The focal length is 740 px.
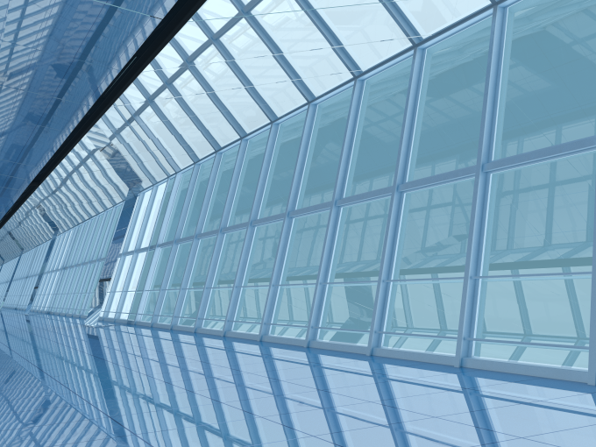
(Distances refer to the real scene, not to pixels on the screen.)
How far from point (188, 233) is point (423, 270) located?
41.5 feet

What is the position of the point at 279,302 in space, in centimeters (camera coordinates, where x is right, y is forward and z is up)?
(-82, 3415, -325)

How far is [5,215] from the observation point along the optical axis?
26740 millimetres

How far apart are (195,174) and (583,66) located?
38.5 meters

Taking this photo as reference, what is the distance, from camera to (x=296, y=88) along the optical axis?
13.0 m

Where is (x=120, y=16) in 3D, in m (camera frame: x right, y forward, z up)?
(-1.79, 7.19, 2.03)

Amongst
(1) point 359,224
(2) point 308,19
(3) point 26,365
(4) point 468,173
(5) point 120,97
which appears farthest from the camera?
(1) point 359,224

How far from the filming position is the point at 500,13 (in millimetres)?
9811

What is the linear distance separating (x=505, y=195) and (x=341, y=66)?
3679 centimetres

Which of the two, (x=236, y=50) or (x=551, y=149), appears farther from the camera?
(x=236, y=50)

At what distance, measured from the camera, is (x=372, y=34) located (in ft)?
32.6

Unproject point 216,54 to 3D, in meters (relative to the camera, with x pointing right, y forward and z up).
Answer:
(-1.02, 9.01, 2.05)

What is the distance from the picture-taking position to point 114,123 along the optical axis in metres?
12.3

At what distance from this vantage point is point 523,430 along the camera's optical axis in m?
5.42

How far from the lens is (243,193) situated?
36.6 metres

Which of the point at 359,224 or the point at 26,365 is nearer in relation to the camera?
the point at 26,365

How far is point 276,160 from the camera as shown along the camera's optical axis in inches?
1487

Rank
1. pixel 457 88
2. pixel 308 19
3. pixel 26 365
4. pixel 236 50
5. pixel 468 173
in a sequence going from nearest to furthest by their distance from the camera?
pixel 308 19, pixel 236 50, pixel 468 173, pixel 26 365, pixel 457 88

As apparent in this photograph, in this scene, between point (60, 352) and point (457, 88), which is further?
point (457, 88)

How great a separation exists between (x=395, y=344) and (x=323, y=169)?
9.19 meters

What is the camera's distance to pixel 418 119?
44.0 m

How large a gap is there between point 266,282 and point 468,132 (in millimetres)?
18721

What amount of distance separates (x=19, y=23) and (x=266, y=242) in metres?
27.4
